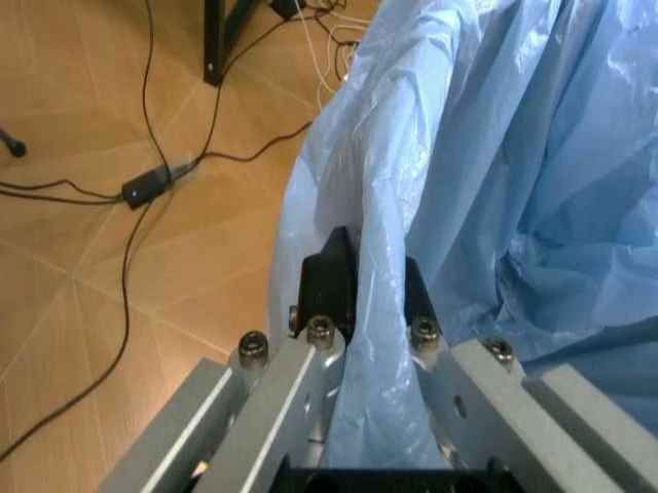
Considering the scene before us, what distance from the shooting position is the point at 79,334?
0.734m

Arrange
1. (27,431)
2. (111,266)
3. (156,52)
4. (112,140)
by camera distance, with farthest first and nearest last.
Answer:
1. (156,52)
2. (112,140)
3. (111,266)
4. (27,431)

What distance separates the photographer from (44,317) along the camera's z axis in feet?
2.385

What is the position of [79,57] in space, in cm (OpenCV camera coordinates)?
(-76.7, -45.1, 102.9)

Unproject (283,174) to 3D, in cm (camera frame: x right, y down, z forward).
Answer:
(-13.8, -18.3, 107.6)

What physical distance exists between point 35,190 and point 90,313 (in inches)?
11.83

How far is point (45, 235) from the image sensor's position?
31.30 inches

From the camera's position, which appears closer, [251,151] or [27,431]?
[27,431]

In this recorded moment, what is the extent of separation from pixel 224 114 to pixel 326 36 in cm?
61.8

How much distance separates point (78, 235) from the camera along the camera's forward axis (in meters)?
0.817

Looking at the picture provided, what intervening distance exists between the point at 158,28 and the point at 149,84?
0.225 meters

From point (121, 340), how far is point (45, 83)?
25.75 inches

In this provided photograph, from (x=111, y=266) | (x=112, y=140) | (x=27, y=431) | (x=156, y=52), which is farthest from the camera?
(x=156, y=52)

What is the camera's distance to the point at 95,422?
26.89 inches

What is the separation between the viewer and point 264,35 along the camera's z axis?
1.341 metres

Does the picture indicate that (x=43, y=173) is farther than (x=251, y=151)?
No

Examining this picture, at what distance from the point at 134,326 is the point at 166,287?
98mm

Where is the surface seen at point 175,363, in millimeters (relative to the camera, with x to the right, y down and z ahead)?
(-351, 197, 773)

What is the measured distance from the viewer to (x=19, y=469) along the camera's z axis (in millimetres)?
622

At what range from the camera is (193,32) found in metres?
1.221

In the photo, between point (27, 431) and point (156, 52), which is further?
point (156, 52)

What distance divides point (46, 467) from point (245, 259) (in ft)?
1.697

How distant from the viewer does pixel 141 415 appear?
0.712 meters
